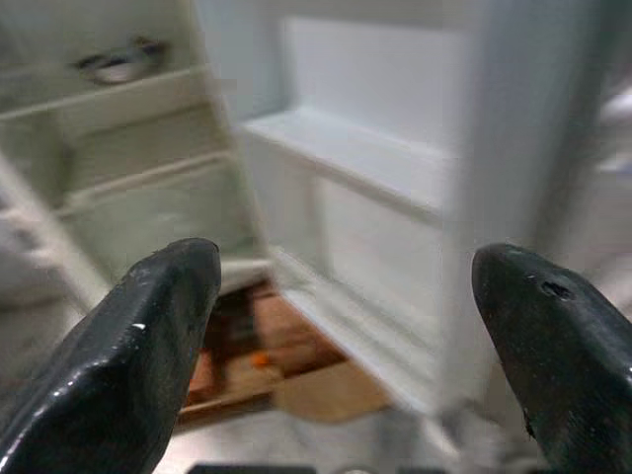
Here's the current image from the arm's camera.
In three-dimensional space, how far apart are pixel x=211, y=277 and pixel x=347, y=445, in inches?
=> About 32.3 inches apart.
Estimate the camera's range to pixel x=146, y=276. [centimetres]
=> About 7.2 centimetres from the camera.
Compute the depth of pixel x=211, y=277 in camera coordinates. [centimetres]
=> That's 9.7 centimetres.
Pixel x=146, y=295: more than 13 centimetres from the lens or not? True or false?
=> False.
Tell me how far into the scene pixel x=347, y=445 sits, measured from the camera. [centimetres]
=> Depth: 79.8 centimetres.
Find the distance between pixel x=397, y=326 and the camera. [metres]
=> Its depth is about 0.584 metres.
